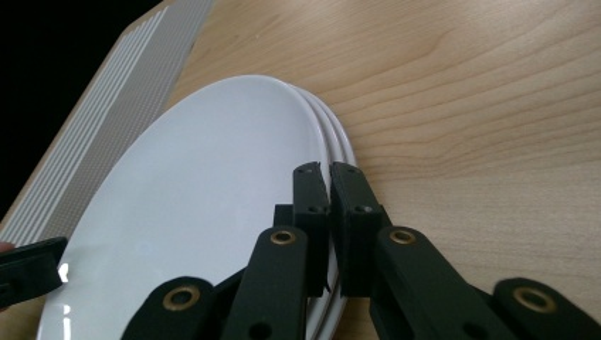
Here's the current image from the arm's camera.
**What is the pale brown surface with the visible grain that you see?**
It is a wooden or wood-look tabletop.

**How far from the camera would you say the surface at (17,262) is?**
Close to 179 mm.

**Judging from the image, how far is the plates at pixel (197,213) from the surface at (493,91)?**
Estimated: 169 mm.

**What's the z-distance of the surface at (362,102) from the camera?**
Its depth is about 169 mm.

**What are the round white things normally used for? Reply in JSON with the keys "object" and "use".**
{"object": "plates", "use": "serving and eating food"}

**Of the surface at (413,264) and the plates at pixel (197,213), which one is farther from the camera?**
The farther one is the plates at pixel (197,213).

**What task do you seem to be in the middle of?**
I seem to be gripping the edge of one or more dishes in a small stack on a table.

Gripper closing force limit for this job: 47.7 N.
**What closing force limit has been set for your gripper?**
47.7 N

